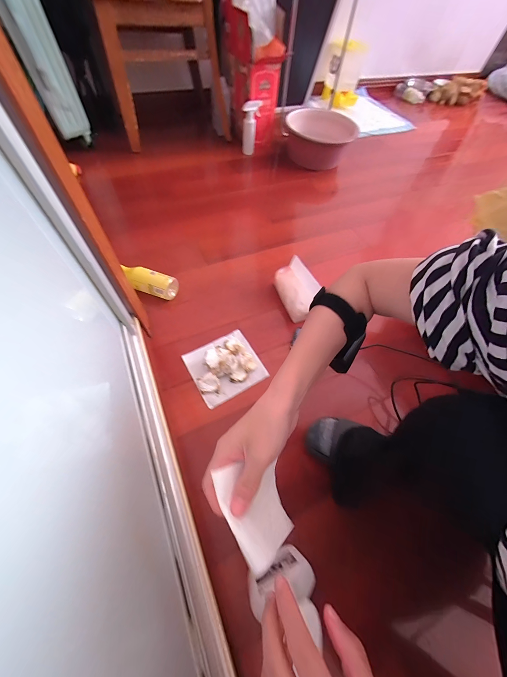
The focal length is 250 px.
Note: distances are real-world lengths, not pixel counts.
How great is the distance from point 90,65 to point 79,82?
0.313ft

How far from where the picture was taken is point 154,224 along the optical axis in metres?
1.01

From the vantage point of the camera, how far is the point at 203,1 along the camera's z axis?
0.94 meters

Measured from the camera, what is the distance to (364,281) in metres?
0.30

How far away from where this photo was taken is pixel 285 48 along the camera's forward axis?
1.04m

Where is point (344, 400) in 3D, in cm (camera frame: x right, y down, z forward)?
(28.6, 19.4, 78.0)

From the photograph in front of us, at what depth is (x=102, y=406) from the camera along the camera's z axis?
0.58m

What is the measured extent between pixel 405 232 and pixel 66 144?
4.915ft

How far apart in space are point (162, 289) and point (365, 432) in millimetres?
615

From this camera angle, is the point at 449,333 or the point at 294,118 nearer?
the point at 449,333

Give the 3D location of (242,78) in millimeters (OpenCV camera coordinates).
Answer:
(-47, -1127, 1085)

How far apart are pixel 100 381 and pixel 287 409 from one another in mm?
538

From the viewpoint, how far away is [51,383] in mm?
538

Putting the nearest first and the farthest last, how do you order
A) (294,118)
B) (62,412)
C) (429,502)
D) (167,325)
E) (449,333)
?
(449,333)
(429,502)
(62,412)
(167,325)
(294,118)

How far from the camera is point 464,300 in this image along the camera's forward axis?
20.1cm

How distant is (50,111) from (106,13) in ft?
1.28

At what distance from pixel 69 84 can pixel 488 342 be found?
153.9 cm

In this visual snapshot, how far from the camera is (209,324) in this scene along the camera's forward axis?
716mm

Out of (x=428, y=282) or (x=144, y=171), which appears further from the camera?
(x=144, y=171)

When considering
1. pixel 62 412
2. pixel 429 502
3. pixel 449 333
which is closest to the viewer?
pixel 449 333

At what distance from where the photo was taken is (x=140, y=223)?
40.77 inches

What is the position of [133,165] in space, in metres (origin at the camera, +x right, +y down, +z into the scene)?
(-0.619, -0.893, 1.289)

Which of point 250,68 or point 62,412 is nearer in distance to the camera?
point 62,412
